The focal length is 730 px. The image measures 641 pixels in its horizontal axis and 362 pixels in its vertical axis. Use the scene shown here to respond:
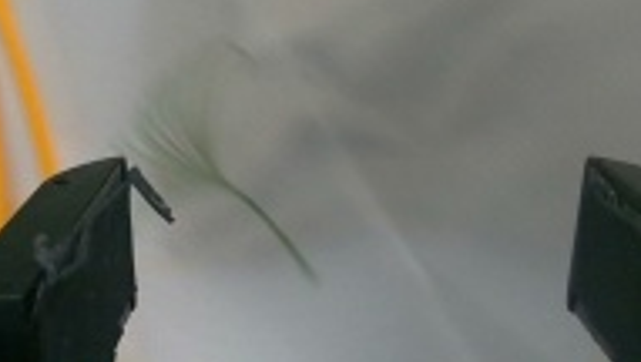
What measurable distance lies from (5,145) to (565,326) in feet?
0.521

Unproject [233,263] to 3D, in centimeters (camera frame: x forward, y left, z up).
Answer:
(18.3, 2.2, -2.1)

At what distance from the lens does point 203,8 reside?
0.226 metres

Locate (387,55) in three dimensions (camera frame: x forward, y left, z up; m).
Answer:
(0.209, -0.019, 0.036)

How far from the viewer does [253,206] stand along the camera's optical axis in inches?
7.51

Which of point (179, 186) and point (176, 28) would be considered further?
point (176, 28)

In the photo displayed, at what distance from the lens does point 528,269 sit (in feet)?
0.576

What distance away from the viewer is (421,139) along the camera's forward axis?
19.6cm

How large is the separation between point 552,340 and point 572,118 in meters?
0.059

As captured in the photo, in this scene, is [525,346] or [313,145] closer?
[525,346]

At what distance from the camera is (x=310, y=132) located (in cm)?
20.1

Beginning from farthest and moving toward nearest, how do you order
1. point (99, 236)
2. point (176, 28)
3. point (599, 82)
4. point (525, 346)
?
point (176, 28) > point (599, 82) > point (525, 346) > point (99, 236)

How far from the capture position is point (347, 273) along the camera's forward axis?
0.587 ft

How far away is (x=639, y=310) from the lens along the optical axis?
3.46 inches

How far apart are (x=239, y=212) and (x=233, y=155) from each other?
0.71 inches

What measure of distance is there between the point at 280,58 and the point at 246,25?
17mm

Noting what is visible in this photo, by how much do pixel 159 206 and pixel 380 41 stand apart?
3.09 inches

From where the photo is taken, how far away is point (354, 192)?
19.0 cm

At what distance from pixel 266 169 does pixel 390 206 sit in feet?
0.114

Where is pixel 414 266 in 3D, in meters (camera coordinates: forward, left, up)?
(0.178, -0.023, -0.021)

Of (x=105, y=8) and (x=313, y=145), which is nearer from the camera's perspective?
(x=313, y=145)

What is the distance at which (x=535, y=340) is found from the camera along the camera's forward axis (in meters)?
0.167

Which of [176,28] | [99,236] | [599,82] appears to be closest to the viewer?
[99,236]
